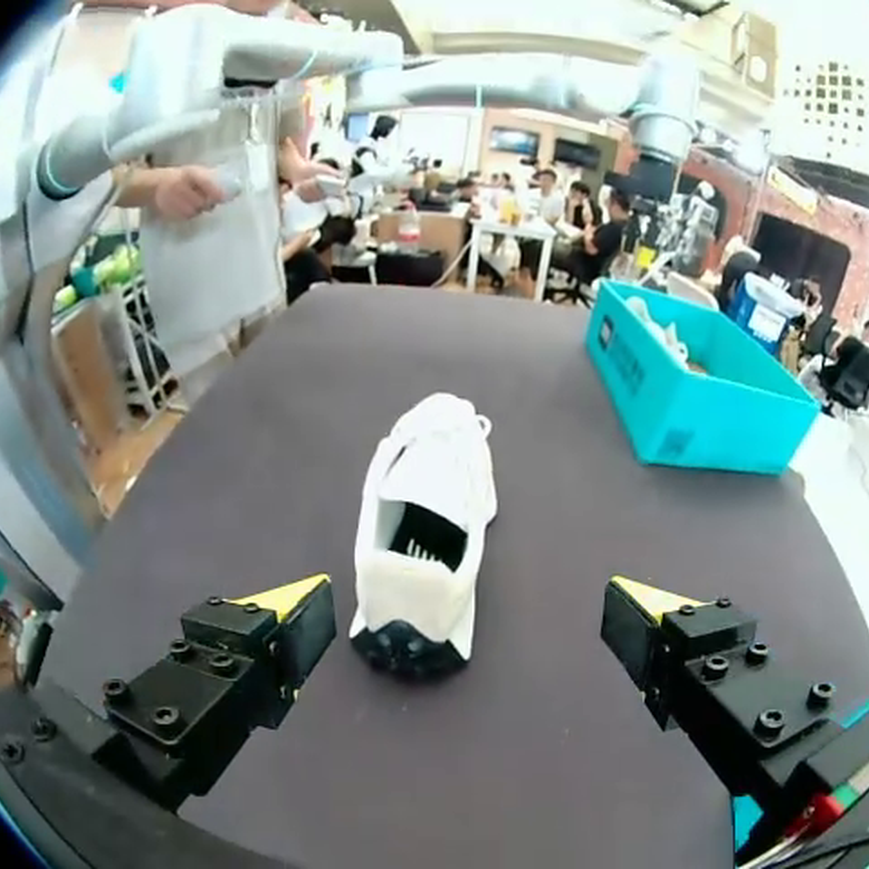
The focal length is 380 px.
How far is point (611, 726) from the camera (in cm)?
22.3
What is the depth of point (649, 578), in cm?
33.5
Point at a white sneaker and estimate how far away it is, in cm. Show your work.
Position in the image: (431, 498)
Edge pixels: (359, 523), (482, 544)
Apparent size = √((482 − 359)² + (544 − 523)²) = 125 px
Actual size ≈ 8.5 cm
Depth = focal length × actual size ÷ apparent size = 380 × 8.5 ÷ 125 = 25.8 cm
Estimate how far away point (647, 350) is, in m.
0.467
